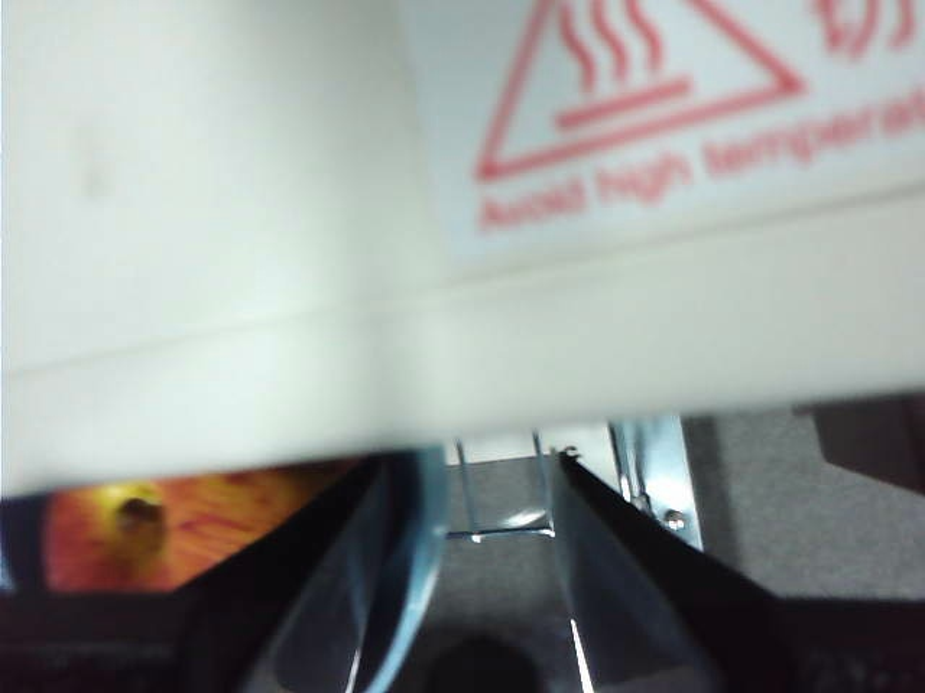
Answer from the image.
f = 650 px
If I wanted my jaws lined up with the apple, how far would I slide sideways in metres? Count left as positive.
0.071

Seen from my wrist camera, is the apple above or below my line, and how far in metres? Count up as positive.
-0.014

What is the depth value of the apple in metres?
0.137

